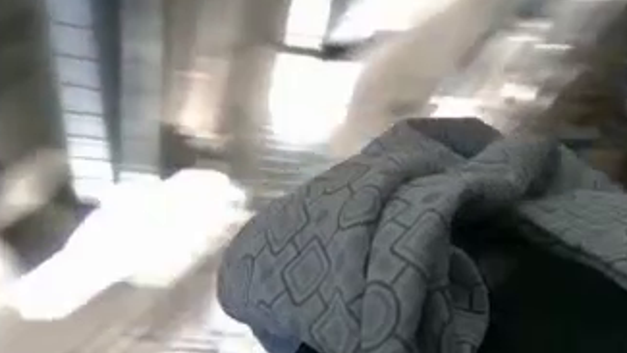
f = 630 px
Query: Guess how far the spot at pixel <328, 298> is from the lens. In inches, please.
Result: Roughly 3.4 inches.
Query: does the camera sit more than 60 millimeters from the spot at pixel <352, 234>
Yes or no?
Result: Yes.
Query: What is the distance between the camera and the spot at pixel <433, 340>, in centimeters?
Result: Roughly 8.0 centimeters.
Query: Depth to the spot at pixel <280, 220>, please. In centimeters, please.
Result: Roughly 10.2 centimeters.
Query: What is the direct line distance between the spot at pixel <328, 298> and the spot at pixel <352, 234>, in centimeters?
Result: Roughly 1.0 centimeters.
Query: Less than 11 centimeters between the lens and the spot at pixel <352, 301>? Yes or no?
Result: Yes.
